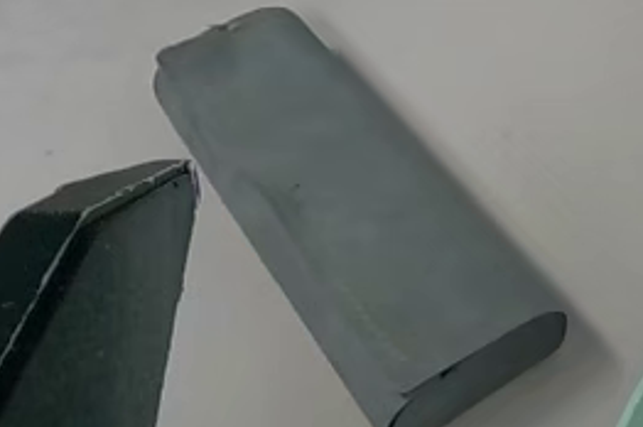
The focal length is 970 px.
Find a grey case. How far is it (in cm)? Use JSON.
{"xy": [420, 300], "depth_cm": 25.1}
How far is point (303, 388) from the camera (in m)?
0.26
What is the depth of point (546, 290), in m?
0.25
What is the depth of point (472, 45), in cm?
34.6
